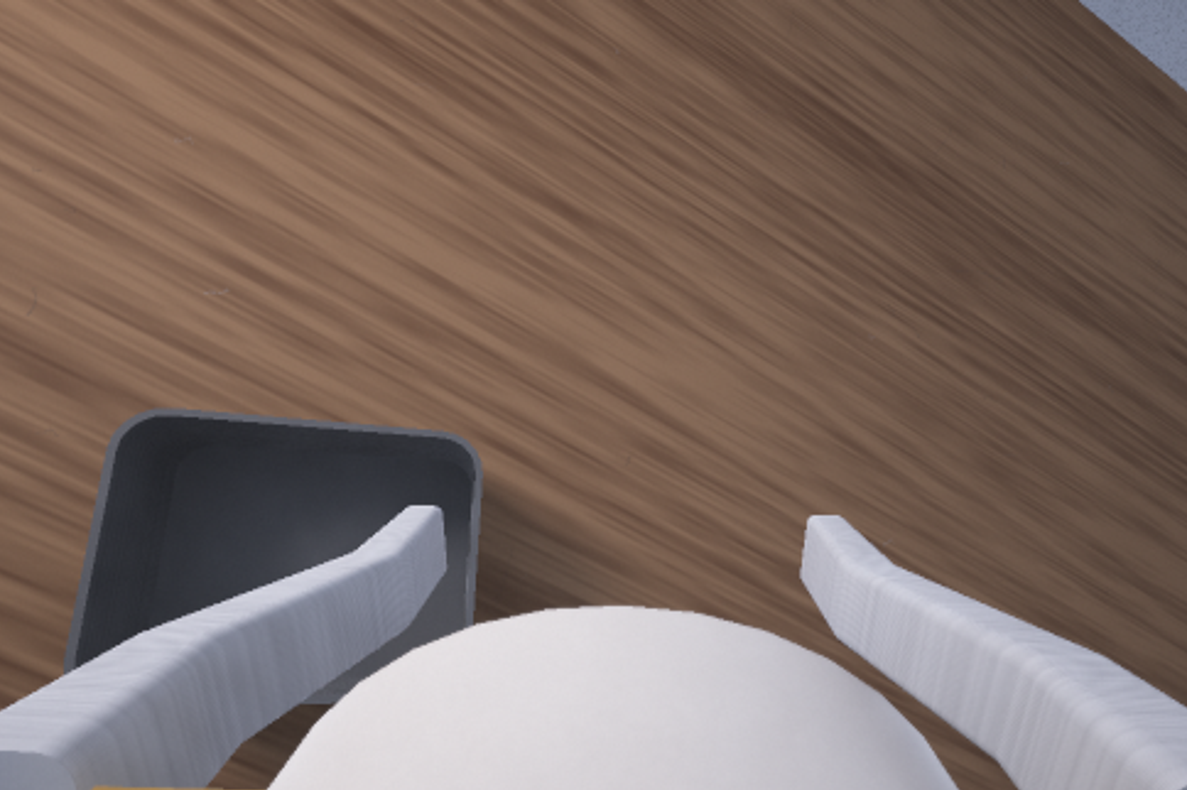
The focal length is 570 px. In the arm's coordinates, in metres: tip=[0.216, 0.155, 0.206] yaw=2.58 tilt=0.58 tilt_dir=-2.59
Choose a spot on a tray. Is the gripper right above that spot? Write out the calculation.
Tray: at (263, 521)
Spot straight below the gripper: (550, 561)
Offset right in the picture ≈ -0.116 m
Offset up in the picture ≈ 0.012 m
Picture right, in the arm's axes = (cos(yaw), sin(yaw)) = (cos(2.58), sin(2.58)) = (-0.846, 0.533)
Picture up, in the arm's axes = (-sin(yaw), cos(yaw)) = (-0.533, -0.846)
Move = offset right · picture right + offset up · picture up = -0.116 · (-0.846, 0.533) + 0.012 · (-0.533, -0.846) = (0.092, -0.072) m
Goal = tip + move = (0.216, 0.155) + (0.092, -0.072) = (0.308, 0.083) m
Distance to move = √(0.092² + (-0.072)²) = 0.117 m
Lined up (within 0.02 m)? 0.117 ≥ 0.02, so no
